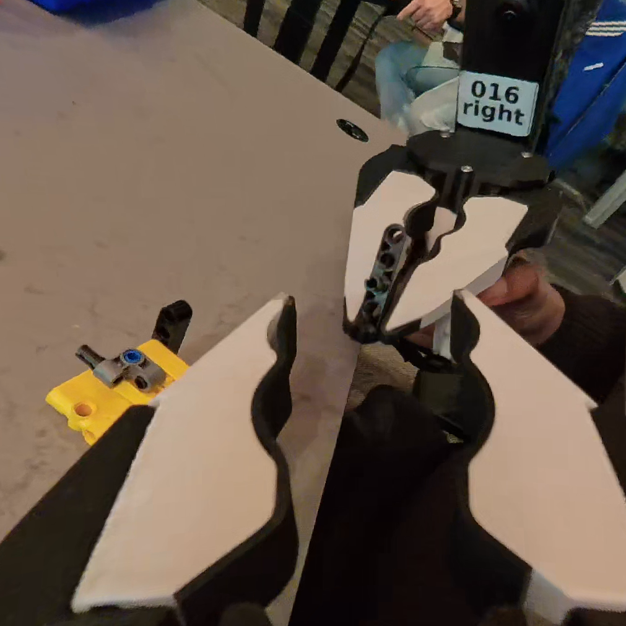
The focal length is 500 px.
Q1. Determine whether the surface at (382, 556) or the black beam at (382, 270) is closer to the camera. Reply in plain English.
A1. Looking at the surface at (382, 556) and the black beam at (382, 270), the camera sits closer to the black beam at (382, 270).

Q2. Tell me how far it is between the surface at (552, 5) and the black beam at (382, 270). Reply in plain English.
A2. The surface at (552, 5) and the black beam at (382, 270) sit about 5 in from each other.

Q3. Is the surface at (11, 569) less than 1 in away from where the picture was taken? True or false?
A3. false

